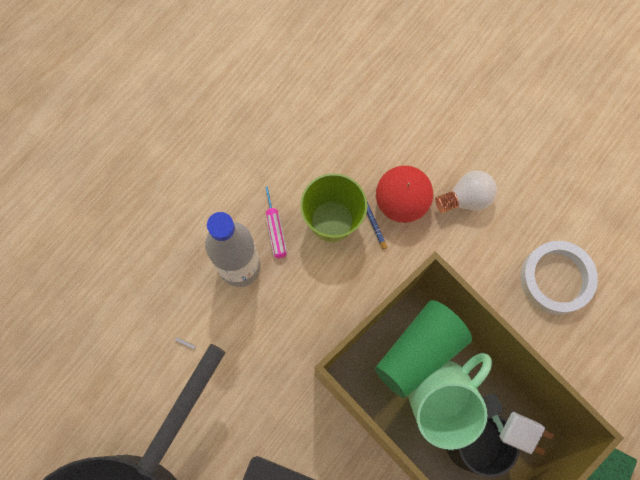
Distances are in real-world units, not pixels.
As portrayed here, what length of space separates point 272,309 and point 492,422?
13.25 inches

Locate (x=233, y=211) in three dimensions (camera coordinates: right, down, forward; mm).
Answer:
(-127, -42, 1052)

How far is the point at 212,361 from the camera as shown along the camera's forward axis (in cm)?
85.9

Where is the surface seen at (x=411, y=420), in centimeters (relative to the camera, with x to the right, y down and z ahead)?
(12.5, 24.6, 98.1)

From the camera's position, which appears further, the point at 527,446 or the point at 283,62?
the point at 283,62

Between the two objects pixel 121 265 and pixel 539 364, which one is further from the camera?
pixel 121 265

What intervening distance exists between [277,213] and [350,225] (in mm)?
107

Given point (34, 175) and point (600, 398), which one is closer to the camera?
point (600, 398)

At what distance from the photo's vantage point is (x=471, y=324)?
37.37 inches

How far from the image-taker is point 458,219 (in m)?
1.053

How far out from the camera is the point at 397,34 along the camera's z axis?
44.25 inches

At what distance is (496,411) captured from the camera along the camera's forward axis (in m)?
0.888

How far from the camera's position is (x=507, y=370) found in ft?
3.196

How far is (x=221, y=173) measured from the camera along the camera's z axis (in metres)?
1.066

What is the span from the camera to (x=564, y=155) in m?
1.079

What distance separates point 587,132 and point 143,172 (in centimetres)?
66.9

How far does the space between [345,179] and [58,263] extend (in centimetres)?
42.8
